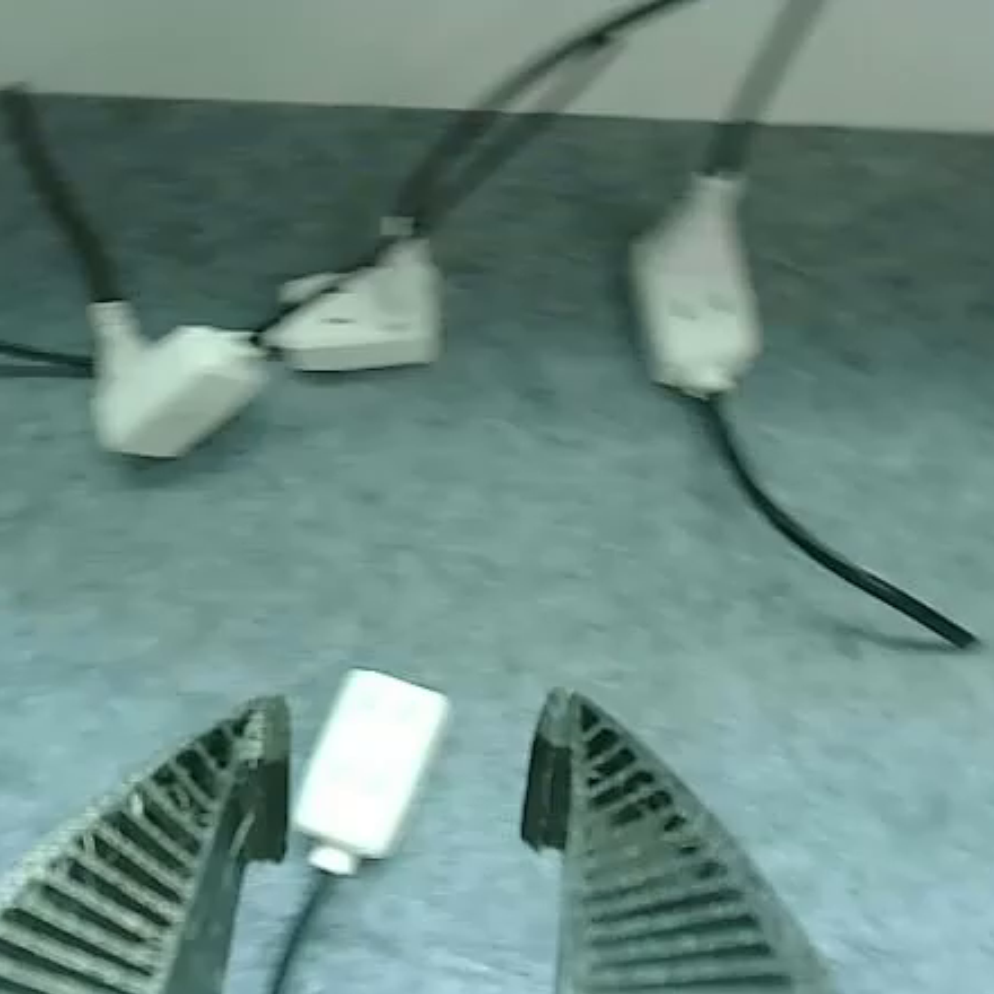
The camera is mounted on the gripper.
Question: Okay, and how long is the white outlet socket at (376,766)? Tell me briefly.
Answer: Maybe 6.1 centimeters.

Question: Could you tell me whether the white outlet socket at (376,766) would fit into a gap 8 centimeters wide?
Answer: yes

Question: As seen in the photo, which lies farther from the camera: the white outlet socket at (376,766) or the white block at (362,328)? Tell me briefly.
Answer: the white block

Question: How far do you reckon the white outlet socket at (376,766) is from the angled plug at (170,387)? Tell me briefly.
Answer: About 14.2 centimeters.

